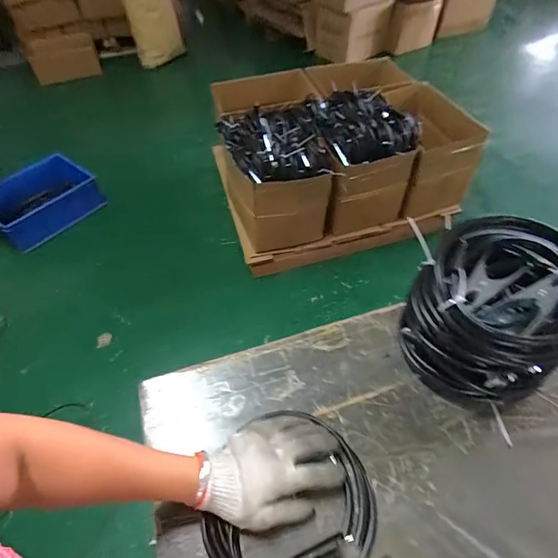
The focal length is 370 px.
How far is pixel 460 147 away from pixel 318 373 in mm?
1218

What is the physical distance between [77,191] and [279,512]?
1942 mm

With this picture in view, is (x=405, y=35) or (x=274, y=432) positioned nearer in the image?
(x=274, y=432)

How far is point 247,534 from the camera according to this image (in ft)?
1.43

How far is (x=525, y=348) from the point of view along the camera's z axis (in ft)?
1.38

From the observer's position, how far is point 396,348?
1.907ft

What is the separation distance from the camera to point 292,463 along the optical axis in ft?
1.45

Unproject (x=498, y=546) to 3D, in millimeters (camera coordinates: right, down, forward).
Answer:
(249, 305, 426)

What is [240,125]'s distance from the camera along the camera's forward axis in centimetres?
138.8

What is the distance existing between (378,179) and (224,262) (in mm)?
849

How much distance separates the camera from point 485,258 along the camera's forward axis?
1.649ft

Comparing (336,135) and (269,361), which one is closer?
(269,361)

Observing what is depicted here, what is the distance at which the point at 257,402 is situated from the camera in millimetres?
534

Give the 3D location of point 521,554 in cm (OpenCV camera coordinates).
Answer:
(27.3, 31.0, 42.2)

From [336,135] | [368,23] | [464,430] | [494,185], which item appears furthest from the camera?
[368,23]

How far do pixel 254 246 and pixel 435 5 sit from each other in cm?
170.1

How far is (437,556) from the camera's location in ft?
1.38

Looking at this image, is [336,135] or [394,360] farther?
[336,135]

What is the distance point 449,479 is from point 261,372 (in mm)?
279

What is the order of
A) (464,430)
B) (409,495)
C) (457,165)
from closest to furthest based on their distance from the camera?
(409,495)
(464,430)
(457,165)

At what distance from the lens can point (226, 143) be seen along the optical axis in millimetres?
1439

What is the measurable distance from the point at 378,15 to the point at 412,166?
1219mm

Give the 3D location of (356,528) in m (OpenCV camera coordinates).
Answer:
(0.087, 0.282, 0.422)
